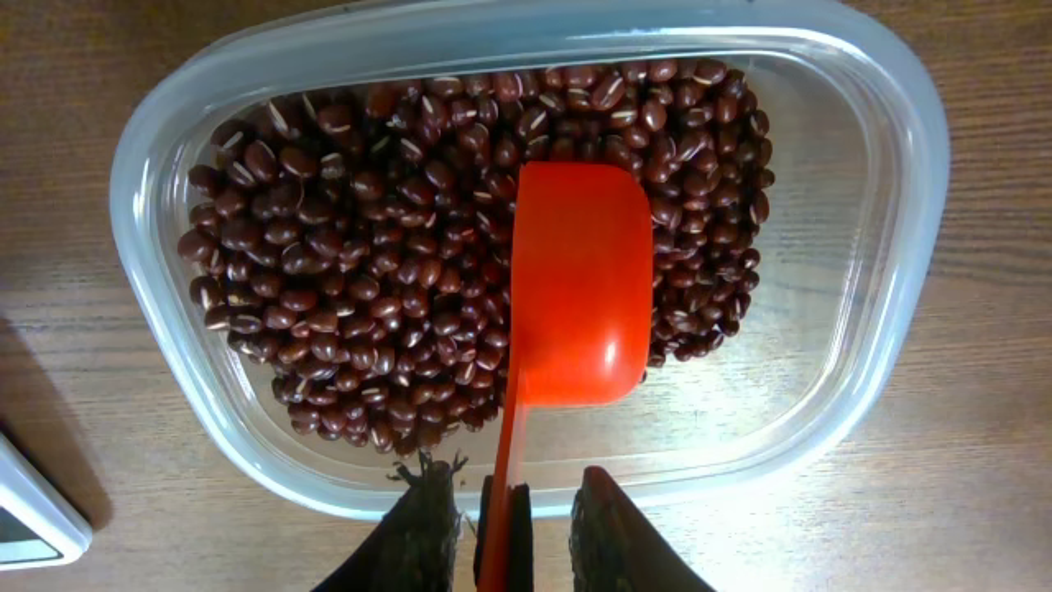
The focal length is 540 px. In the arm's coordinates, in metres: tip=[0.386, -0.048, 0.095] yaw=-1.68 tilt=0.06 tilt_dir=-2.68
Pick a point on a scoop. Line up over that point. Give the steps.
Scoop: pixel (582, 255)
Going straight down, the gripper lands at: (518, 412)
Offset right in the picture: about 0.014 m
Offset up in the picture: about 0.032 m
Picture right, in the arm's axes = (cos(yaw), sin(yaw)) = (cos(-1.68), sin(-1.68)) = (-0.109, -0.994)
Picture up, in the arm's axes = (-sin(yaw), cos(yaw)) = (0.994, -0.109)
Move = offset right * picture right + offset up * picture up = 0.014 * (-0.109, -0.994) + 0.032 * (0.994, -0.109) = (0.030, -0.017) m
Goal = tip + move = (0.386, -0.048) + (0.030, -0.017) = (0.416, -0.065) m
Length of the move = sqrt(0.030^2 + (-0.017)^2) = 0.034 m
Lined up before moving (within 0.02 m)? 0.034 >= 0.02, so no
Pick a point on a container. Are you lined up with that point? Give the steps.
Container: pixel (732, 416)
Going straight down, the gripper lands at: (518, 412)
Offset right in the picture: about 0.090 m
Offset up in the picture: about -0.073 m
Picture right, in the arm's axes = (cos(yaw), sin(yaw)) = (cos(-1.68), sin(-1.68)) = (-0.109, -0.994)
Picture up, in the arm's axes = (-sin(yaw), cos(yaw)) = (0.994, -0.109)
Move = offset right * picture right + offset up * picture up = 0.090 * (-0.109, -0.994) + (-0.073) * (0.994, -0.109) = (-0.082, -0.082) m
Goal = tip + move = (0.386, -0.048) + (-0.082, -0.082) = (0.304, -0.130) m
Length of the move = sqrt((-0.082)^2 + (-0.082)^2) = 0.116 m
Lined up (within 0.02 m)? 0.116 >= 0.02, so no
